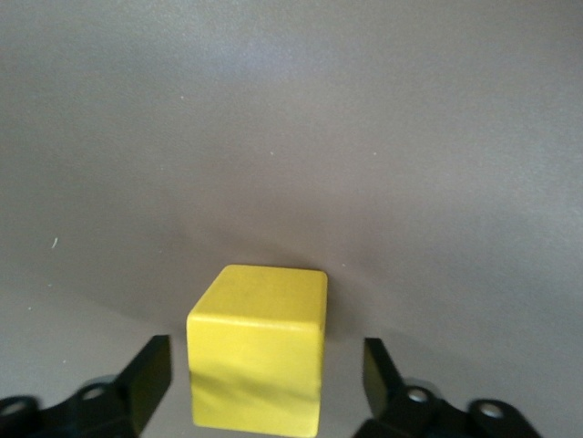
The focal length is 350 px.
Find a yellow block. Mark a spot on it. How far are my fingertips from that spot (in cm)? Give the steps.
Where the fingertips would meet: pixel (270, 348), depth ≈ 16.4 cm
Yellow block: pixel (256, 326), depth ≈ 11.8 cm
Forward = object depth - fingertip depth = 11.8 - 16.4 = -4.6 cm
Right of the fingertips ≈ -0.2 cm
Down from the fingertips ≈ -2.4 cm
Distance = √(forward² + right² + down²) = √((-4.6)² + (-0.2)² + (-2.4)²) = 5.2 cm
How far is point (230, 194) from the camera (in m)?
0.159
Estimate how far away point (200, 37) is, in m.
0.143
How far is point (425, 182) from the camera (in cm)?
14.8
